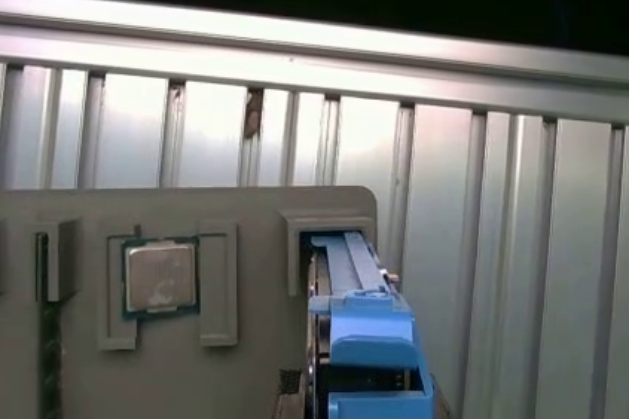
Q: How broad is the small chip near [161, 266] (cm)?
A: 3.1
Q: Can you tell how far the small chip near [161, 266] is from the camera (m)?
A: 0.278
